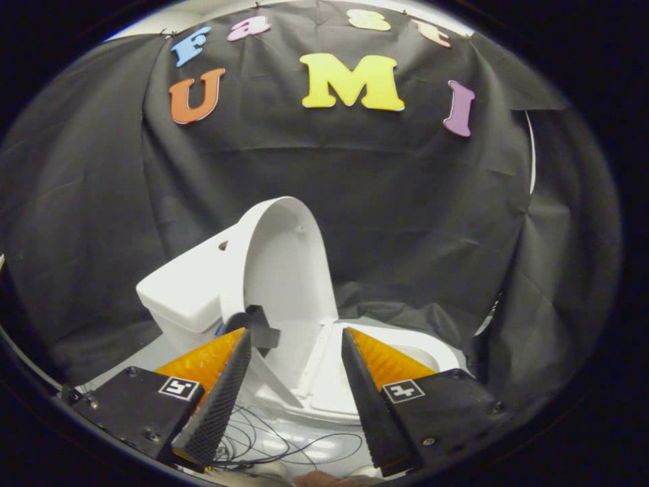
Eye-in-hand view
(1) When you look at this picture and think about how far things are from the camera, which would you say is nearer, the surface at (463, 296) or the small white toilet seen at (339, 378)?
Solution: The small white toilet seen at (339, 378) is closer to the camera.
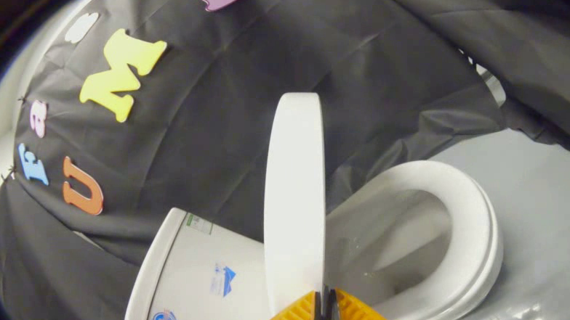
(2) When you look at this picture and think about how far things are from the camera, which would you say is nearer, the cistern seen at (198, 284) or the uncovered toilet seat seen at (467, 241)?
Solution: The uncovered toilet seat is closer to the camera.
